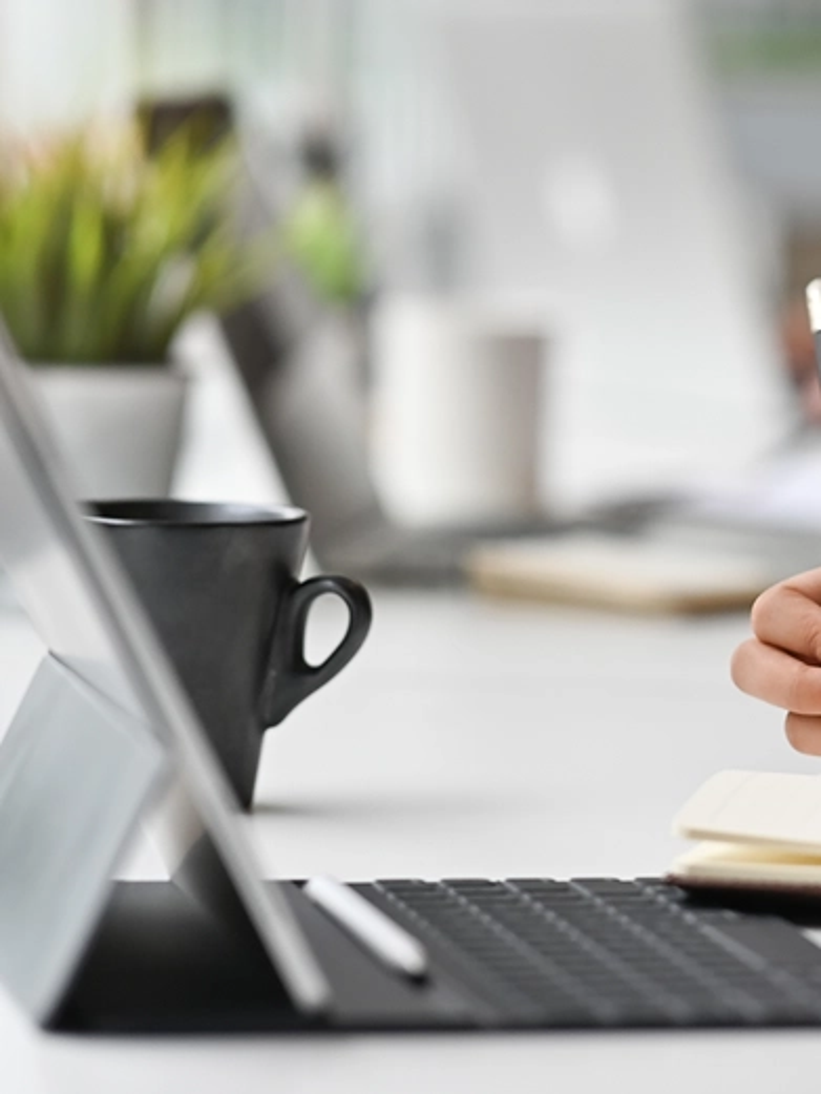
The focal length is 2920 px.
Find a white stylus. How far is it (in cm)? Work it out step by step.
Position in the image: (370, 927)
Edge pixels: (309, 880), (427, 971)
Apparent size = √((427 − 309)² + (971 − 880)²) = 149 px
Physical size ≈ 4.1 cm
Distance from the camera = focal length × physical size ÷ apparent size = 2920 × 4.1 ÷ 149 = 80.3 cm
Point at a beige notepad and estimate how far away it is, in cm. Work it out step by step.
Position in the image: (618, 574)
Edge pixels: (467, 563), (771, 582)
Apparent size = √((771 − 467)² + (582 − 563)²) = 305 px
Physical size ≈ 14.6 cm
Distance from the camera = focal length × physical size ÷ apparent size = 2920 × 14.6 ÷ 305 = 139.8 cm
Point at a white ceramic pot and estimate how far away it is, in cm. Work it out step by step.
Position in the image: (116, 425)
Edge pixels: (57, 366), (171, 481)
Apparent size = √((171 − 57)² + (481 − 366)²) = 162 px
Physical size ≈ 7.3 cm
Distance from the camera = focal length × physical size ÷ apparent size = 2920 × 7.3 ÷ 162 = 131.6 cm
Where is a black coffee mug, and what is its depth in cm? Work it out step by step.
Position in the image: (232, 612)
Edge pixels: (171, 500), (286, 714)
Apparent size = √((286 − 171)² + (714 − 500)²) = 243 px
Physical size ≈ 7.7 cm
Distance from the camera = focal length × physical size ÷ apparent size = 2920 × 7.7 ÷ 243 = 92.5 cm
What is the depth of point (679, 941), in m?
0.81
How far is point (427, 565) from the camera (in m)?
1.45
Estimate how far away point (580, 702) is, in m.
1.15
